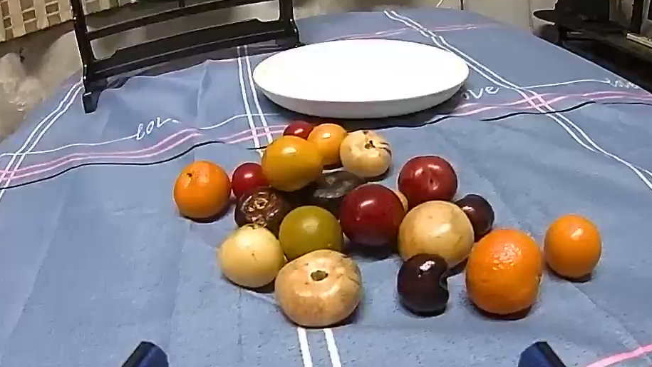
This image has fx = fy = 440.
<question>Using only one horizontal arrow key, which one, left or right, walks a crosshair from the tan fruit at (315, 287) onto the small orange at (505, 261)?</question>
<answer>right</answer>
<question>If the image is turned a quarter turn counterclockwise, does the small orange at (505, 261) end up higher or lower than the tan fruit at (315, 287)?</question>
<answer>higher</answer>
